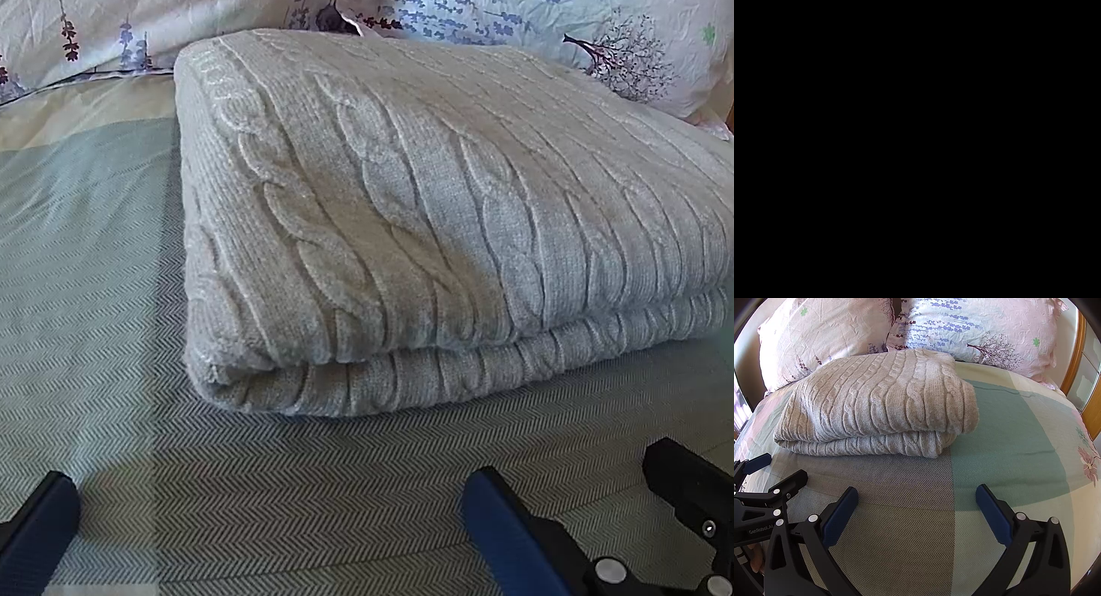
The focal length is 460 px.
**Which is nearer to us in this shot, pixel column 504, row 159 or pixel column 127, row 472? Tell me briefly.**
That's pixel column 127, row 472.

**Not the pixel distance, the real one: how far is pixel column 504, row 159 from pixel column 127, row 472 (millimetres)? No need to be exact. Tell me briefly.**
Roughly 122 mm in a straight line.

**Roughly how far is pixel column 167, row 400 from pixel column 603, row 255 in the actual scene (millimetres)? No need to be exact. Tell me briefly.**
122 mm or so.

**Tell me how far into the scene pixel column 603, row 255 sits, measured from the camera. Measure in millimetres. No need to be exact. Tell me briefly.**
Somewhere near 113 mm.

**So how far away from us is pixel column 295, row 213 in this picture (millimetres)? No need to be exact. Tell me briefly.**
Close to 98 mm.

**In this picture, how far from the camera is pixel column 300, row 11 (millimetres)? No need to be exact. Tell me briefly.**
Around 265 mm.

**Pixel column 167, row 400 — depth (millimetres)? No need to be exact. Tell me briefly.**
It's roughly 107 mm from the lens.

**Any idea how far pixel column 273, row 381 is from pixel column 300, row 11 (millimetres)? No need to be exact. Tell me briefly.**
It's about 273 mm.

